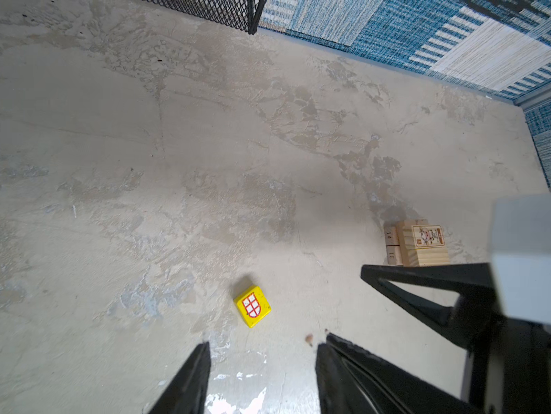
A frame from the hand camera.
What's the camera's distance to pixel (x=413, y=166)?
~418 mm
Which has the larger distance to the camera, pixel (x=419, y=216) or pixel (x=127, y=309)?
Pixel (x=419, y=216)
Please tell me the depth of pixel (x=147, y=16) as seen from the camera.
~287 mm
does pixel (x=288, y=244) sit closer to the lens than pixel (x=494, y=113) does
Yes
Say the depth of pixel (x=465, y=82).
~555 mm
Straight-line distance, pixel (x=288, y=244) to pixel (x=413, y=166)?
~279 mm
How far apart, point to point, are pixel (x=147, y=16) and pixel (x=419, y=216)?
~486 mm
